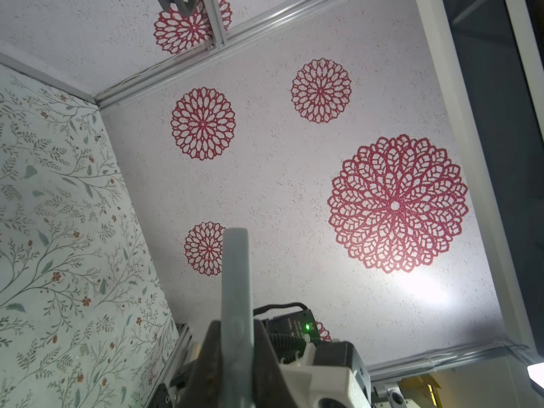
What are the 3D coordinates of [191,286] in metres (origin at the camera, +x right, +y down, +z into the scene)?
(-0.274, 0.261, 0.743)

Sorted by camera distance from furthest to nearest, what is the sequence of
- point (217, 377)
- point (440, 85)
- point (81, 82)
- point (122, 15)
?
point (440, 85), point (81, 82), point (122, 15), point (217, 377)

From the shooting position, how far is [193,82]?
67.3 cm

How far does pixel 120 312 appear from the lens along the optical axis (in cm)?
46.5

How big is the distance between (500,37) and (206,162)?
7.568ft

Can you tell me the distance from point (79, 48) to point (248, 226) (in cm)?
60.1

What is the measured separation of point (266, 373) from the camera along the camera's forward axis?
6.7 cm

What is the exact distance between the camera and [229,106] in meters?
0.69

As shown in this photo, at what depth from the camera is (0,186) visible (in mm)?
297

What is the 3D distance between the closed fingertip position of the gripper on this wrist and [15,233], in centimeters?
43.4

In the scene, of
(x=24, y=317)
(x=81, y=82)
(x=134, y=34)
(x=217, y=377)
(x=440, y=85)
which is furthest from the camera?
(x=440, y=85)

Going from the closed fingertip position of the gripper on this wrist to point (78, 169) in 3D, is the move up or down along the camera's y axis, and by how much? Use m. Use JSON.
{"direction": "up", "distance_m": 0.124}

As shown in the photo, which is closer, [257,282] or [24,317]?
[24,317]

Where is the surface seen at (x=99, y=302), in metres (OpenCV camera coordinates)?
(-0.347, 0.186, 0.417)

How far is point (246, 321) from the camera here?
0.08 metres

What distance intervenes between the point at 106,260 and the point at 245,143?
0.47 metres

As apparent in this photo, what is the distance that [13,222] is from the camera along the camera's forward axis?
0.30 metres

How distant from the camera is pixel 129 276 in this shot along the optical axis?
1.719 ft

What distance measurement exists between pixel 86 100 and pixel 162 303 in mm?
590

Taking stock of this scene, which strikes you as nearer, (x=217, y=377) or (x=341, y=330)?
(x=217, y=377)

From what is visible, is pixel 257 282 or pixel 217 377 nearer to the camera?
pixel 217 377

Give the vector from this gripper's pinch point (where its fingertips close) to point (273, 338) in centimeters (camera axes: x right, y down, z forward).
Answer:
(1.3, 9.7, 17.6)

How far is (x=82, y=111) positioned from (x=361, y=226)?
0.84m

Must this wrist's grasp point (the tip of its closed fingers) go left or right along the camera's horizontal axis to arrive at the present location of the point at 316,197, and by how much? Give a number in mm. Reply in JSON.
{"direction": "right", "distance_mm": 143}

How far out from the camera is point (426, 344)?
799mm

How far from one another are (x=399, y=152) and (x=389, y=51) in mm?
264

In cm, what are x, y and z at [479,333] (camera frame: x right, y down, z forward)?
(62.1, 36.9, 80.1)
